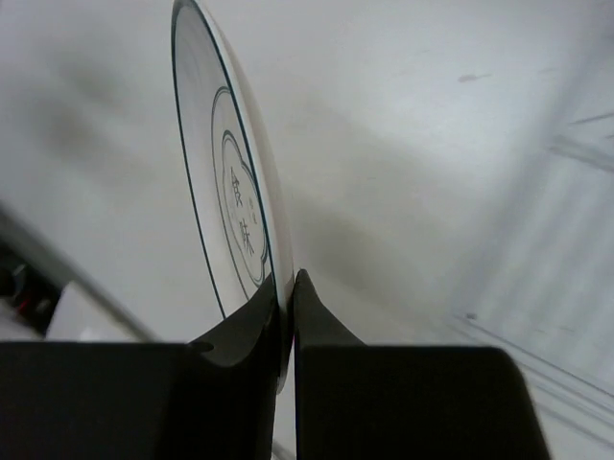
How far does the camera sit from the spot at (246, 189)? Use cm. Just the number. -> 17.5
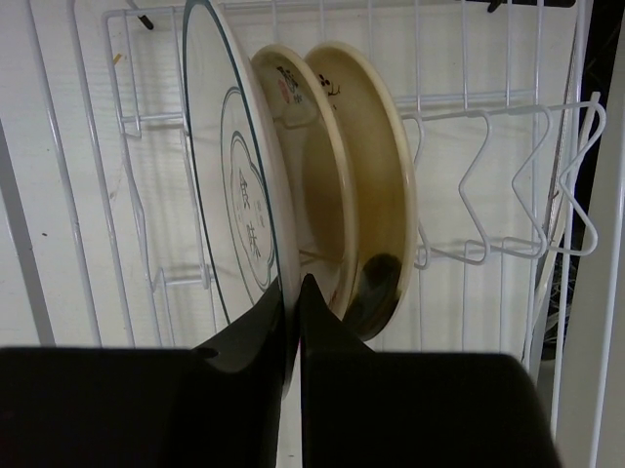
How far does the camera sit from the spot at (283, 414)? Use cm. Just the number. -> 31.7
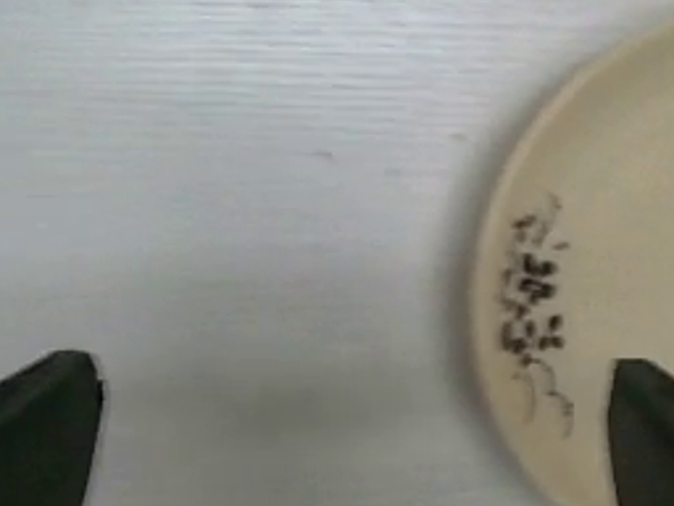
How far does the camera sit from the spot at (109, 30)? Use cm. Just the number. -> 27.6
